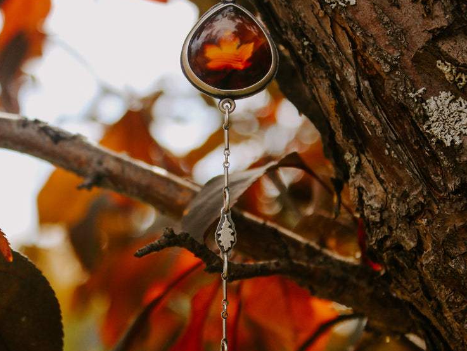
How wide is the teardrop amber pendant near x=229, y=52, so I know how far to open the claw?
25 millimeters
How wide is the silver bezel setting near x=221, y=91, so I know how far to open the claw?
25 millimeters
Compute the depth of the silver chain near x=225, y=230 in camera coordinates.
181 millimeters
